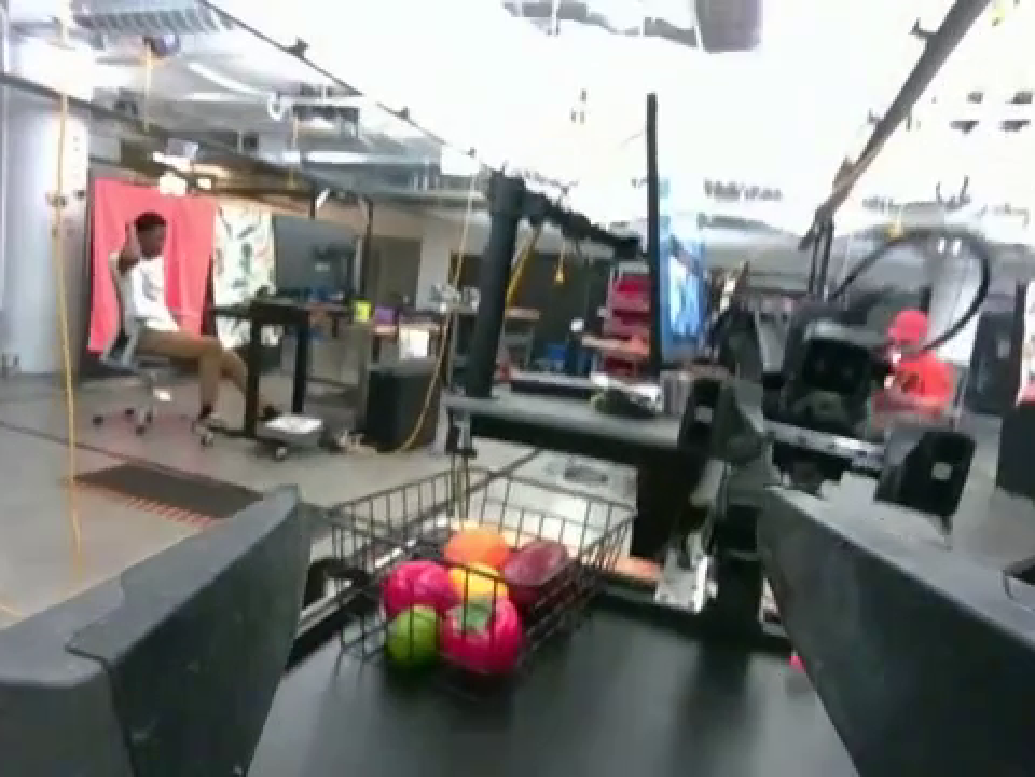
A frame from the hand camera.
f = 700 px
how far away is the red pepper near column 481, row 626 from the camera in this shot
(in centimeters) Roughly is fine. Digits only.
59

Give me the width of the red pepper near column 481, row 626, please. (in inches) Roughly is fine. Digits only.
3

